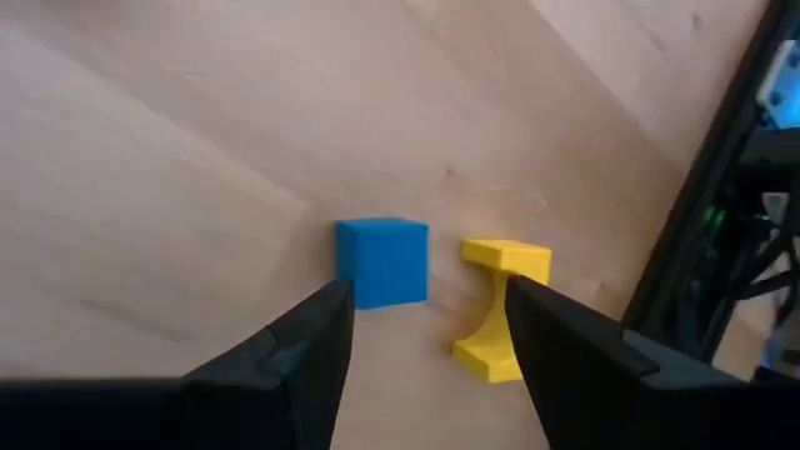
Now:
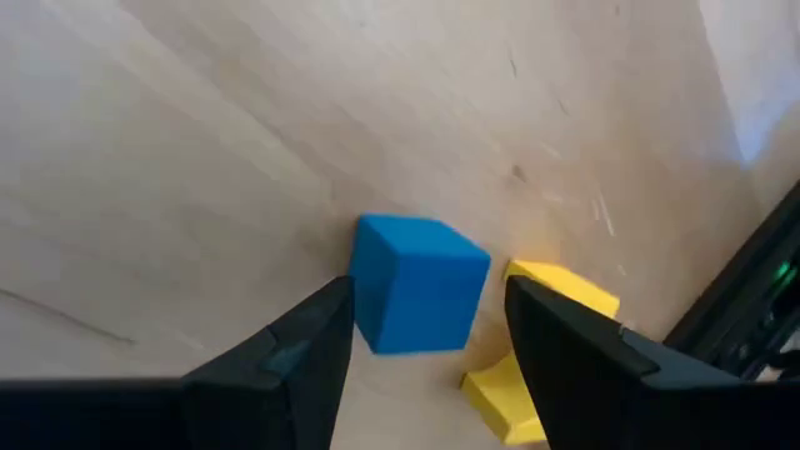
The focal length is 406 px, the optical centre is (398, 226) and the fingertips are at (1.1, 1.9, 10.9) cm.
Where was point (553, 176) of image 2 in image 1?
[482, 172]
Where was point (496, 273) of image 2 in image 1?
[455, 251]
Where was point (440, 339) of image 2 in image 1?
[408, 291]
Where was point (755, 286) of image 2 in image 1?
[691, 230]
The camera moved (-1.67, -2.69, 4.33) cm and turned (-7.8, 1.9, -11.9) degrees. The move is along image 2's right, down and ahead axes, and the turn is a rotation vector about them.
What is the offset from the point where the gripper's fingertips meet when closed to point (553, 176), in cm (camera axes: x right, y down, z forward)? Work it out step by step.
Match in image 1: (482, 172)
Lens distortion: small
With the camera's turn undone = (482, 172) rotated by (7.8, -1.9, 11.9) degrees = (485, 133)
Disparity in x = 485 - 553 = -68 px
Pixels from centre = 485 - 398 = 87 px
Depth = (focal length * move right - pixels from centre * move ahead) / disparity = (406 * (-1.67) - 87 * 4.33) / (-68) = (-678.02 - 376.71) / (-68) = -1054.73 / (-68) = 15.5 cm
Right of the camera = (x - centre x) * depth / focal length = (553 - 398) * 15.5 / 406 = 5.9 cm
Down from the camera = (y - centre y) * depth / focal length = (176 - 226) * 15.5 / 406 = -1.9 cm
From the fingertips = (right, down, depth) - fingertips = (5.9, -1.9, 15.5) - (1.1, 1.9, 10.9) = (4.8, -3.8, 4.6) cm
Between the fingers? no
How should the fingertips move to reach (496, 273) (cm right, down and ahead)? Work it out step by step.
Match in image 1: (455, 251)
Lens distortion: small
With the camera's turn undone = (455, 251) rotated by (7.8, -1.9, 11.9) degrees = (441, 206)
Disparity in y = 206 - 273 = -67 px
Pixels from centre = 206 - 226 = -20 px
Depth = (focal length * move down - pixels from centre * move ahead) / disparity = (406 * (-2.69) - (-20) * 4.33) / (-67) = (-1092.14 - (-86.6)) / (-67) = -1005.54 / (-67) = 15.0 cm
Right of the camera = (x - centre x) * depth / focal length = (496 - 398) * 15.0 / 406 = 3.6 cm
Down from the camera = (y - centre y) * depth / focal length = (273 - 226) * 15.0 / 406 = 1.7 cm
From the fingertips = (right, down, depth) - fingertips = (3.6, 1.7, 15.0) - (1.1, 1.9, 10.9) = (2.5, -0.2, 4.1) cm
Between the fingers? no
